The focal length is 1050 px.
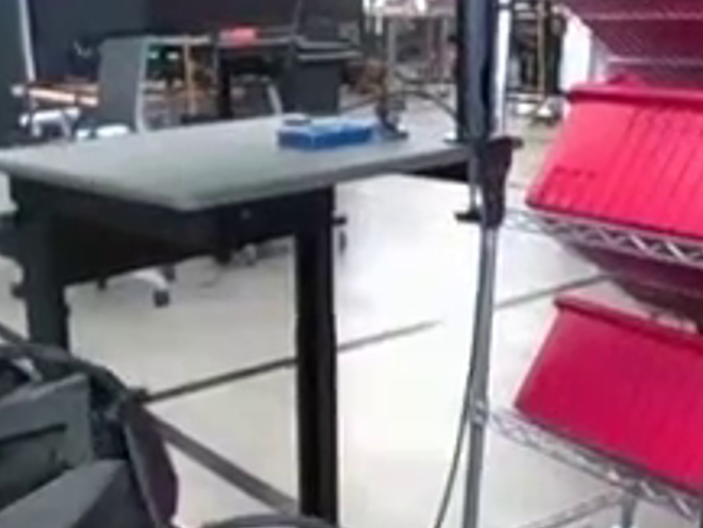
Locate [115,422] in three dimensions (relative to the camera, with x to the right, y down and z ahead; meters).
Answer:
(-0.101, 0.068, 0.442)

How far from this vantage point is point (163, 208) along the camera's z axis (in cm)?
111.0

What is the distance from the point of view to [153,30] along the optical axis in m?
1.361

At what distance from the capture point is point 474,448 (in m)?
1.718

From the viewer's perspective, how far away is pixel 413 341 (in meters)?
3.529

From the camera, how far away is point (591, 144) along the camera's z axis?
5.121 feet

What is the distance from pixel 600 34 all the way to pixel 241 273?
9.685 feet

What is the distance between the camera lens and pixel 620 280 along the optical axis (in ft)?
5.531

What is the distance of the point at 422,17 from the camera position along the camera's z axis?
14.646 feet

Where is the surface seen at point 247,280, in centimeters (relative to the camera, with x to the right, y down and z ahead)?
(-42.5, 7.0, 427.1)

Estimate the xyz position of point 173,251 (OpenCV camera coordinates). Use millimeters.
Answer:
(-246, -16, 1442)

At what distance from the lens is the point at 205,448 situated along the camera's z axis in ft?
9.038

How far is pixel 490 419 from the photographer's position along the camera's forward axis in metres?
1.703
